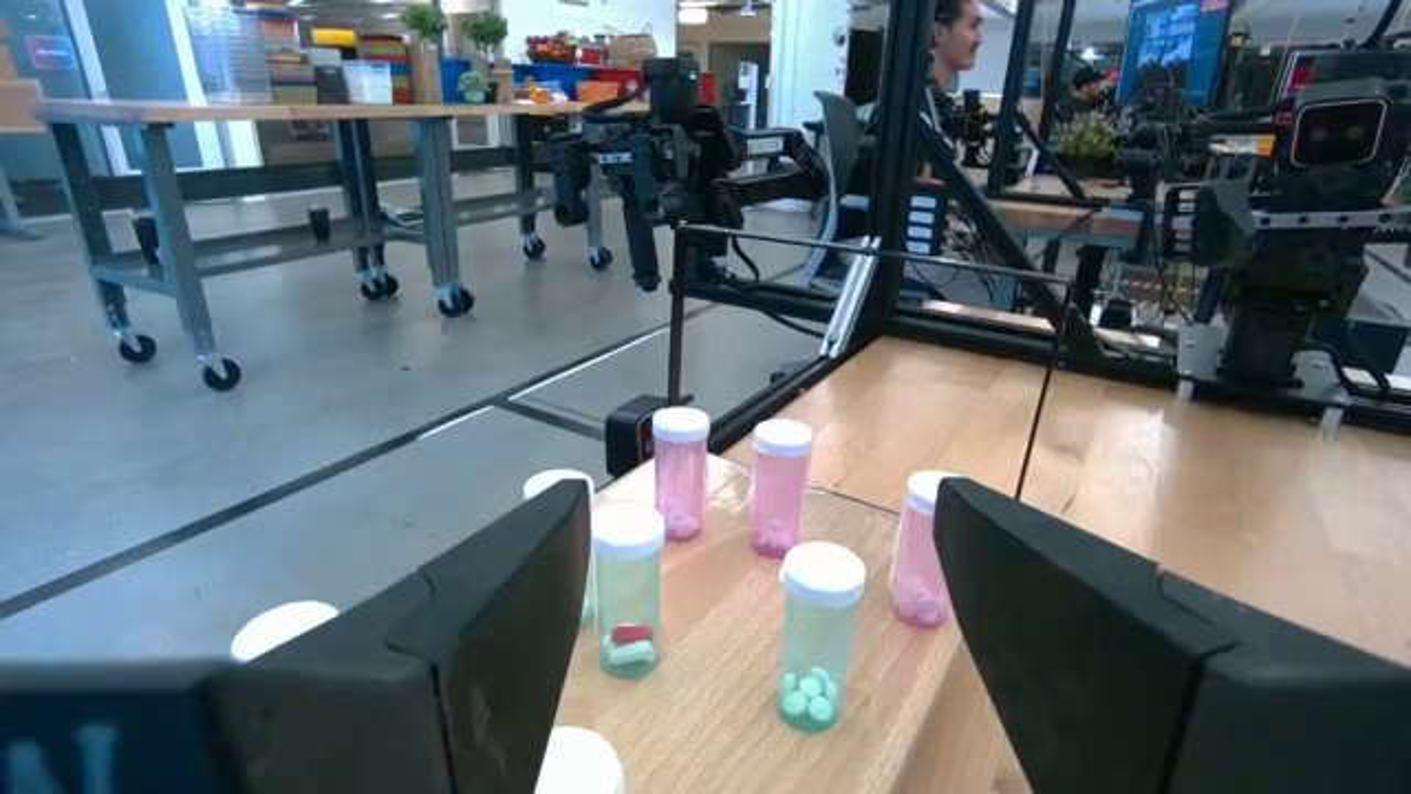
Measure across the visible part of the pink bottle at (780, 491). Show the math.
Actual size ≈ 6.6 cm
Edge pixels: (779, 557), (783, 420)
Size in the image = √((783 − 779)² + (557 − 420)²) = 137 px
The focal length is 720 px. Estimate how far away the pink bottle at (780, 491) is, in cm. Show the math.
Distance = focal length × actual size / size in the image = 720 × 6.6 / 137 = 34.7 cm
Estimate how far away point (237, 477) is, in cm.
195.3
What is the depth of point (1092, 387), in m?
0.69
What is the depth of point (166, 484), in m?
1.91
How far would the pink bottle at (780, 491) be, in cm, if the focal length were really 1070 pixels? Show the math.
Distance = focal length × actual size / size in the image = 1070 × 6.6 / 137 = 51.5 cm
